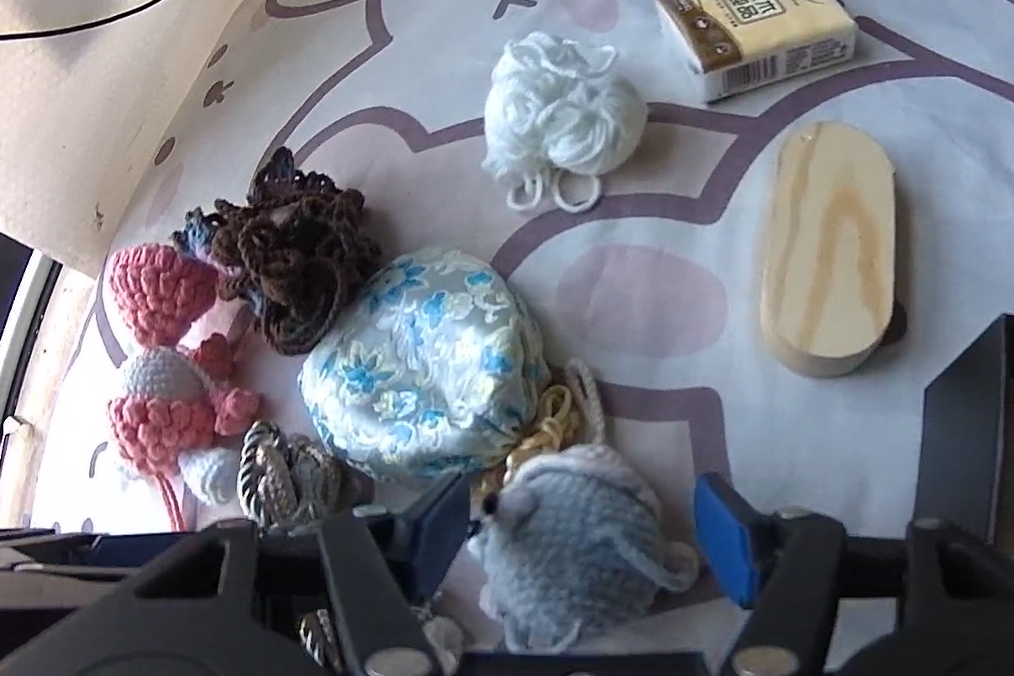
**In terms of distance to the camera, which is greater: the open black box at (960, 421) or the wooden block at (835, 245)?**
The wooden block is farther.

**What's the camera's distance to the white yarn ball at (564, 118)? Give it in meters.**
It's 0.222 m away.

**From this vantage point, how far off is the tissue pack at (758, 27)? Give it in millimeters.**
I'd say 233 mm.

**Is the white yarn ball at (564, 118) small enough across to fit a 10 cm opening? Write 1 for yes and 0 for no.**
1

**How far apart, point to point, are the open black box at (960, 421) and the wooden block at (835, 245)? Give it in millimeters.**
~73 mm

